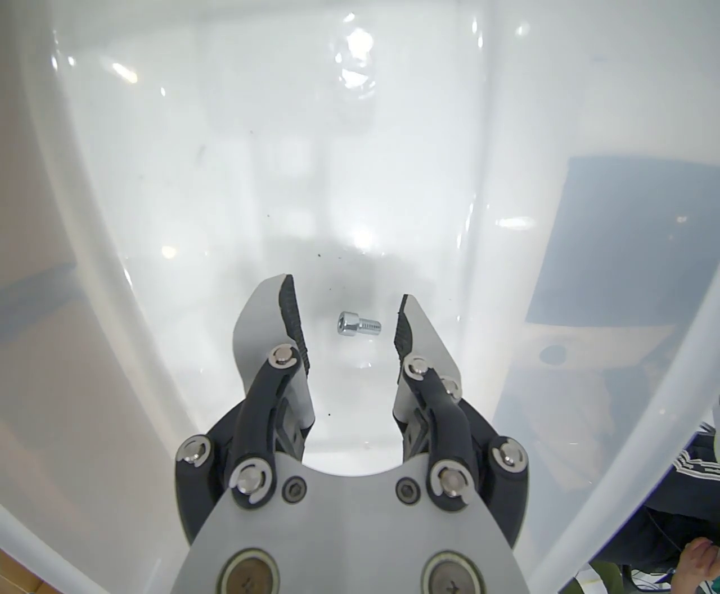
Hey, which is nearer the camera, the small bolt at (360, 325) or the surface at (405, 194)?
Options: the small bolt at (360, 325) | the surface at (405, 194)
the surface at (405, 194)
Hey, which is nearer the camera, the surface at (294, 485) or the surface at (106, 344)?
Options: the surface at (294, 485) | the surface at (106, 344)
the surface at (294, 485)
Hey, which is nearer the camera, the surface at (489, 383) or the surface at (529, 305)?
Options: the surface at (489, 383) | the surface at (529, 305)
the surface at (529, 305)
